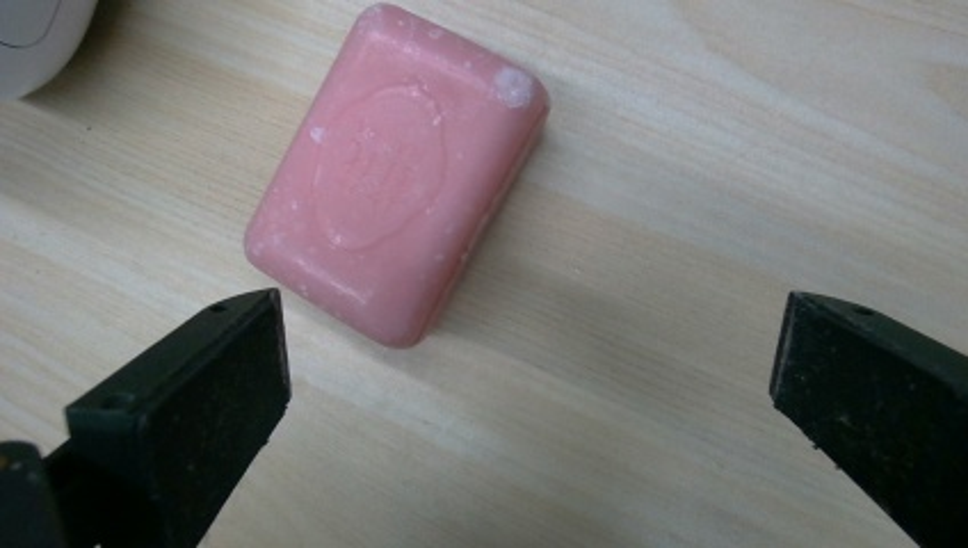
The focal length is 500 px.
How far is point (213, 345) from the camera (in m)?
0.07
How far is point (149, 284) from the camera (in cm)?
16.0
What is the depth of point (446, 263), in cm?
12.0
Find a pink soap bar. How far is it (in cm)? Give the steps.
Position in the image: (425, 119)
Endpoints: (324, 307), (466, 41)
Size in pixels = √((466 − 324)² + (307 − 41)²) = 302 px
True size ≈ 7.3 cm
Depth = focal length × true size / size in pixels = 500 × 7.3 / 302 = 12.1 cm
